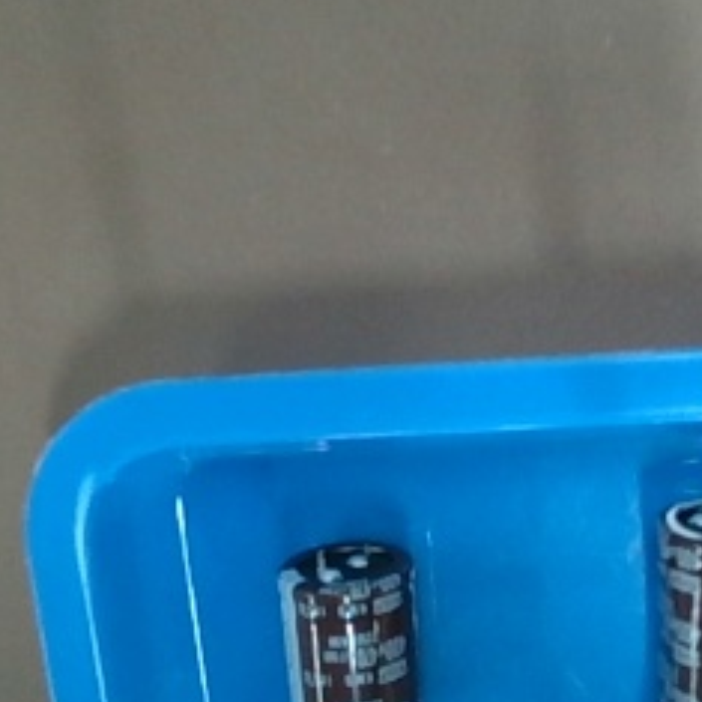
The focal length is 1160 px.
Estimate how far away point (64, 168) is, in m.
0.261
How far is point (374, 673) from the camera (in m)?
0.252
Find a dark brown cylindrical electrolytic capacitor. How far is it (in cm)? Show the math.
Pixel: (348, 601)
Edges: (289, 666), (415, 659)
Size in pixels = √((415 − 289)² + (666 − 659)²) = 126 px
True size ≈ 2.7 cm
Distance from the camera = focal length × true size / size in pixels = 1160 × 2.7 / 126 = 24.9 cm
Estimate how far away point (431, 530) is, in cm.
27.0
